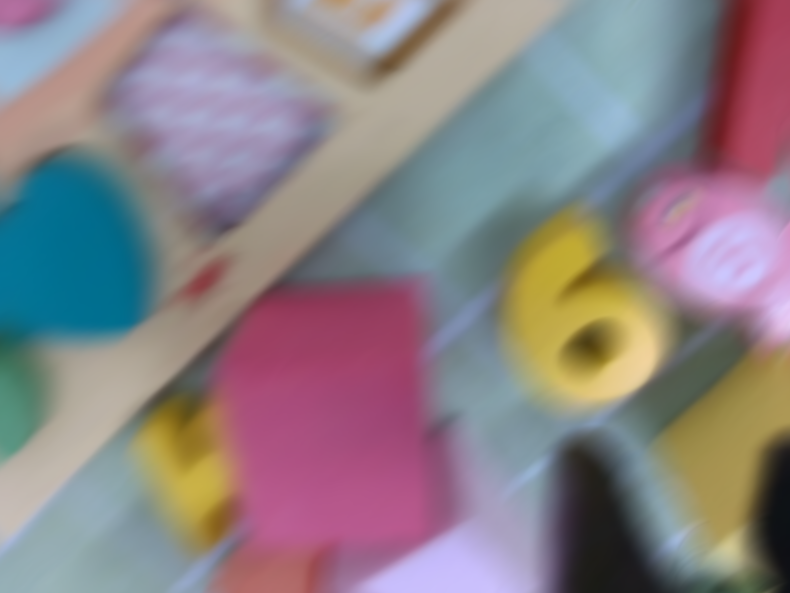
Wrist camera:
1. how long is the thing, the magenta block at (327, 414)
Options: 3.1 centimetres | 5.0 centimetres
5.0 centimetres
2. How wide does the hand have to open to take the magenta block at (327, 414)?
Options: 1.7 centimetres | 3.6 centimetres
3.6 centimetres
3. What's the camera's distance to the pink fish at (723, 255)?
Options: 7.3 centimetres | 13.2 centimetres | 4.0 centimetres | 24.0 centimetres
13.2 centimetres
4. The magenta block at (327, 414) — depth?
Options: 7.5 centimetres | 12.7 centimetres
12.7 centimetres
